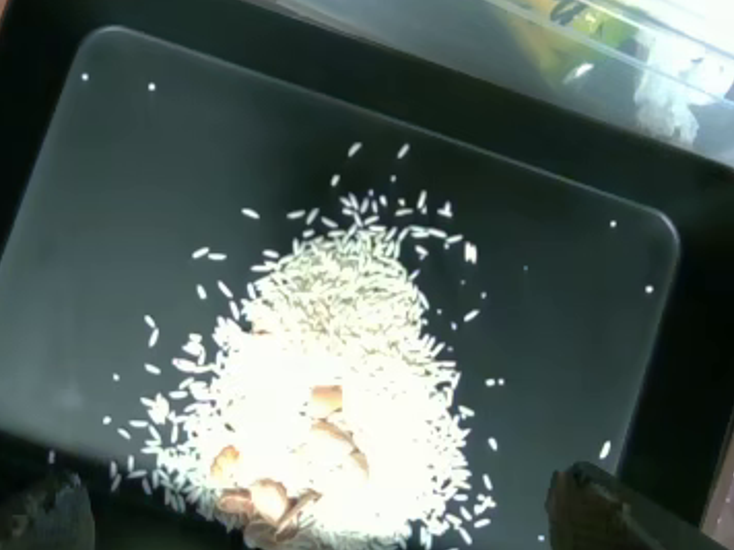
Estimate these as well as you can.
From where the camera stands, is the point at (724, 116) or the point at (479, 489) closer?
The point at (724, 116).
Tell me the distance from the viewpoint to the point at (617, 262). Report lengths in cm.
26.9 cm.
The point at (516, 48): how much farther than the point at (69, 505)? Report lengths in cm.
13.8 cm.
Let me know the depth of the point at (260, 316). Report lengths in cm.
24.7 cm.
Distance from camera to the point at (322, 398): does it exceed 50 cm?
No.
